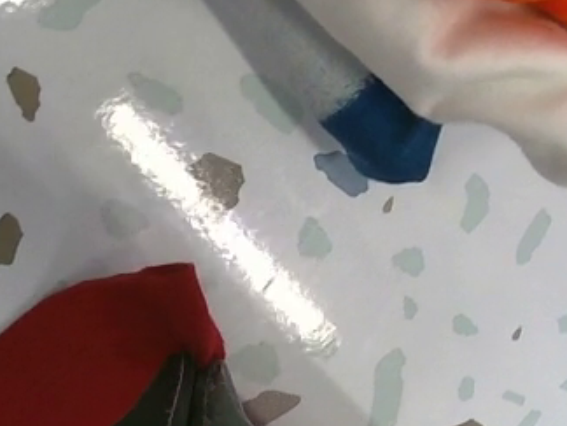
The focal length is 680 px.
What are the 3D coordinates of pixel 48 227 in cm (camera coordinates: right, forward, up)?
(-6.2, 17.6, -0.4)

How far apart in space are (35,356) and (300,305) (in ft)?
0.257

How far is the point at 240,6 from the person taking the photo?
16.4cm

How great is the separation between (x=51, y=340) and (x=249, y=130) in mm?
79

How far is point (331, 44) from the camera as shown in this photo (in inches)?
6.28

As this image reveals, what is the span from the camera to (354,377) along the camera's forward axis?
0.221 meters

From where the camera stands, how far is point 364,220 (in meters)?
0.209

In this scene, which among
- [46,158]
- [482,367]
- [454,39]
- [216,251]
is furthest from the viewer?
[482,367]

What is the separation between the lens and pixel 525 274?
0.236 meters

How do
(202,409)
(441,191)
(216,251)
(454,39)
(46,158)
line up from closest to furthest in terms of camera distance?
1. (202,409)
2. (454,39)
3. (46,158)
4. (216,251)
5. (441,191)

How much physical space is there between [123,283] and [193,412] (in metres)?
0.082

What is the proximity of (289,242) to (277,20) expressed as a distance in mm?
68

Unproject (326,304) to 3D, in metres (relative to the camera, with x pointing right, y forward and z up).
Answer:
(0.013, 0.211, -0.028)

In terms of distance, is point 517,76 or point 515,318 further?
point 515,318

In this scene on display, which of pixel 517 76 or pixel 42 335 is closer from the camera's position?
pixel 517 76

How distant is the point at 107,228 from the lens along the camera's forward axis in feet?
0.597

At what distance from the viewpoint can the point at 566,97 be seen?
140mm

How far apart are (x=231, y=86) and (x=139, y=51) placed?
0.087 feet

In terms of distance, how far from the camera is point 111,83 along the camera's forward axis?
17.5 cm

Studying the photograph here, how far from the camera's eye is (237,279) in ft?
0.652

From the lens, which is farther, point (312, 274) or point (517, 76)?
point (312, 274)

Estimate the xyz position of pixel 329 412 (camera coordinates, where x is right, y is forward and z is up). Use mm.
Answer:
(15, 220, -65)

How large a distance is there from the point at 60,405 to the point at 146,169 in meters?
0.070
